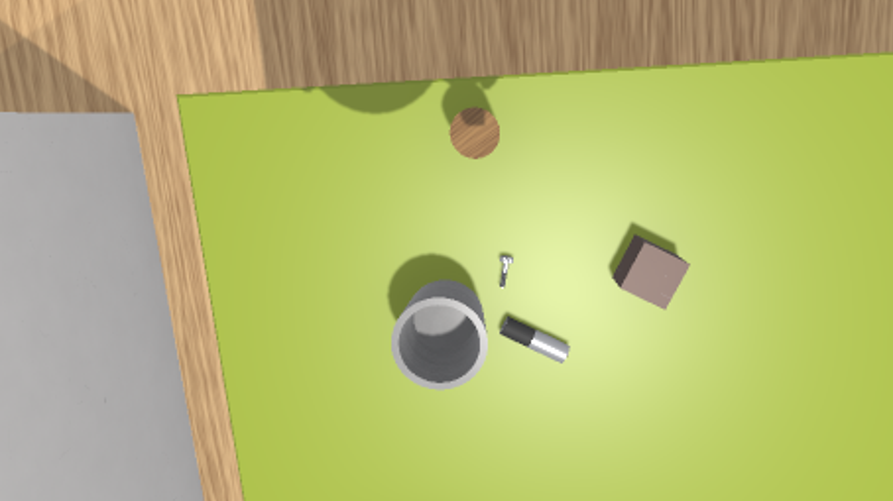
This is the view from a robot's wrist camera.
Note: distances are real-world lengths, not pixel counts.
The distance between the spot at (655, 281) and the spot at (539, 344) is 93 mm.
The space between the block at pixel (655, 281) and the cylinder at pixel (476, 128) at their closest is 116 mm.
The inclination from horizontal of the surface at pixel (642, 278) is 1°.
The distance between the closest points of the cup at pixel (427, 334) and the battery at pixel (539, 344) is 12 mm.
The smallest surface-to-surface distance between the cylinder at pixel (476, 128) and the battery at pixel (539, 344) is 116 mm.
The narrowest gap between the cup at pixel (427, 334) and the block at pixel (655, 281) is 93 mm.
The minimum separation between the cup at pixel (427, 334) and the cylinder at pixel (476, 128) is 87 mm.
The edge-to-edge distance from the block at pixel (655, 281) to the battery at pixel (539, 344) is 57 mm.
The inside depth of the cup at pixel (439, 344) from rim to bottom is 63 mm.
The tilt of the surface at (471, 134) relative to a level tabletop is 0°.
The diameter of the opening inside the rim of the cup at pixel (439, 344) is 52 mm.
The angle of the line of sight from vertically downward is 11°.
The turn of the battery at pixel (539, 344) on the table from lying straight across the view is 26°.
